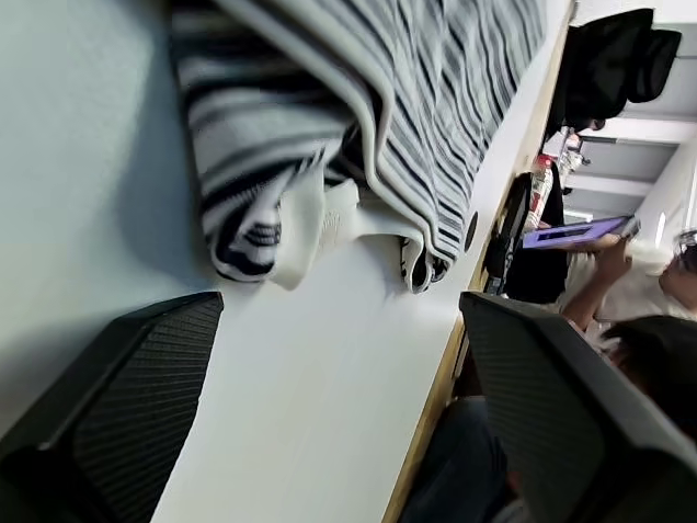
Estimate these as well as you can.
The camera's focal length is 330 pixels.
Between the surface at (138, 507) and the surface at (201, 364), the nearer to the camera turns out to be the surface at (138, 507).
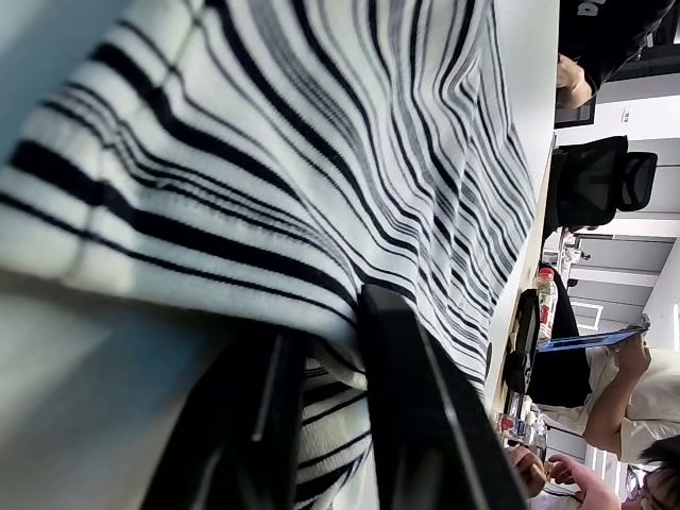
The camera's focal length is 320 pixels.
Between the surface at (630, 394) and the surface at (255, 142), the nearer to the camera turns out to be the surface at (255, 142).
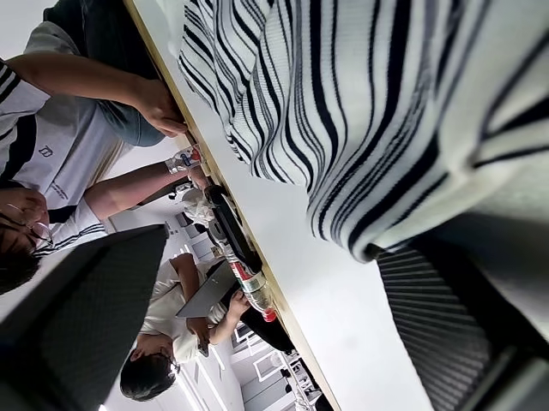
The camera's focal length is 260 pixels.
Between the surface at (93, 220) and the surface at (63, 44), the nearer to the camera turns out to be the surface at (63, 44).
